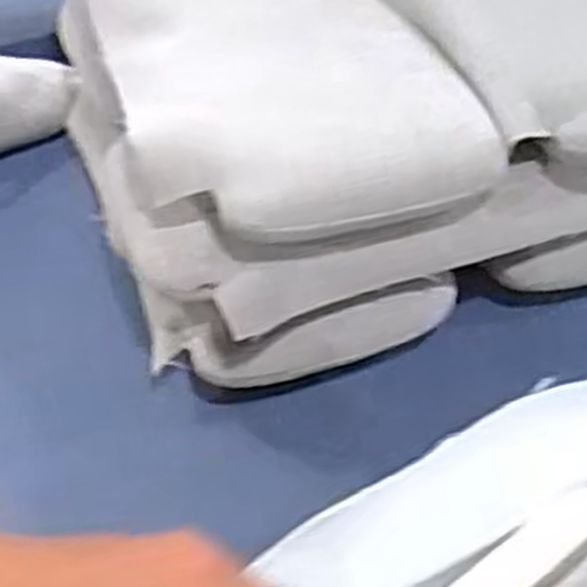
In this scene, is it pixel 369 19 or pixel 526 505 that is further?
pixel 369 19

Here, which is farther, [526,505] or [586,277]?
[586,277]

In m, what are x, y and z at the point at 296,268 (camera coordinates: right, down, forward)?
(0.002, -0.015, 0.619)

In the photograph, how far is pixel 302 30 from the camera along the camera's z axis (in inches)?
27.58

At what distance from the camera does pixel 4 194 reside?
87.3cm

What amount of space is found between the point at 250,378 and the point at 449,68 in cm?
25.1

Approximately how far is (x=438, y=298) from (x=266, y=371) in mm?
131

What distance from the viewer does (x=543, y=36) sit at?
26.62 inches

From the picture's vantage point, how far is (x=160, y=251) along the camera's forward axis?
648 millimetres

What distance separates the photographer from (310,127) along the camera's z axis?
613 mm

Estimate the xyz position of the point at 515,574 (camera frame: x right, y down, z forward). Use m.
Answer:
(0.087, 0.110, 0.389)

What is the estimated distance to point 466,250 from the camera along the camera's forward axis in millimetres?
657

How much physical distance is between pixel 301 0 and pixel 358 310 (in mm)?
237

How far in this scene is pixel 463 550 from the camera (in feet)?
1.29

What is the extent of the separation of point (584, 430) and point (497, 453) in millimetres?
40

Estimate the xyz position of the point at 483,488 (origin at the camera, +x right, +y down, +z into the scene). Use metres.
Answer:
(0.076, 0.078, 0.396)

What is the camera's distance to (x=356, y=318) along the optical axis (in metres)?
0.66

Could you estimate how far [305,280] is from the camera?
2.037ft

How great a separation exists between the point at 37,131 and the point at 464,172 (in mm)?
440

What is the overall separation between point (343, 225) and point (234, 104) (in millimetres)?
111
